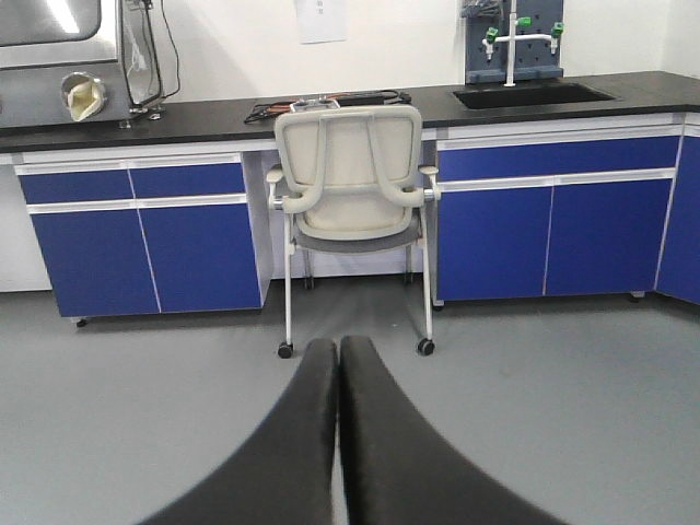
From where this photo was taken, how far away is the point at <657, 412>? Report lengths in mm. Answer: It's 1489mm away.
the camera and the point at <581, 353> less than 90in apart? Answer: yes
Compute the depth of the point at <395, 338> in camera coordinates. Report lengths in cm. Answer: Maybe 193.3cm.
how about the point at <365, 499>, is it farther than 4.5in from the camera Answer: no
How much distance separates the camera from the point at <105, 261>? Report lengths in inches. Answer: 77.5in.
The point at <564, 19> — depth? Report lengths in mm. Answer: Approximately 2265mm.
